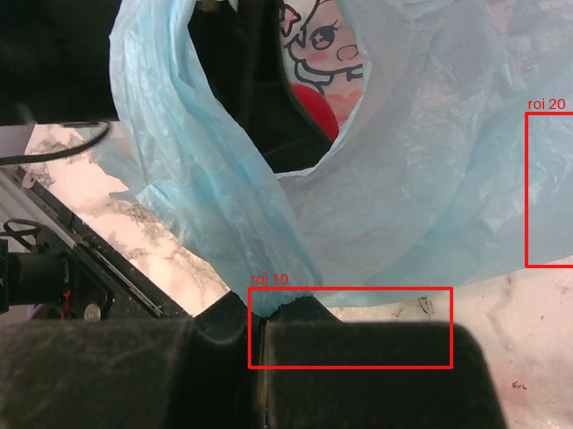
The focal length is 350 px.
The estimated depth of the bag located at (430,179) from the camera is 0.228 m.
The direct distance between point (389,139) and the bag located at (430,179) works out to 0.037 m.
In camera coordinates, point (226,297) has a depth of 0.098 m.
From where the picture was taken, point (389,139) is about 0.230 m away.
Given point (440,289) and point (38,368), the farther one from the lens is point (440,289).
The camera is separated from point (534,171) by 0.213 m.
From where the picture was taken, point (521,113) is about 0.221 m away.
